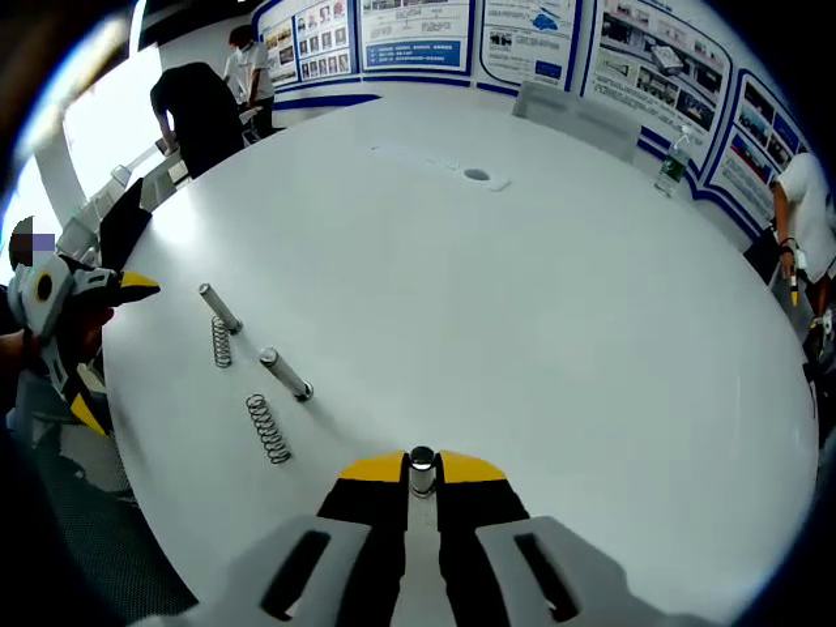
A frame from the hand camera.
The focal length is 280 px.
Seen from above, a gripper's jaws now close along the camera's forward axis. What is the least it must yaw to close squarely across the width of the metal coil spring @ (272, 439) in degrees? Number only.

53

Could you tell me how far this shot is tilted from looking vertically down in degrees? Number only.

36

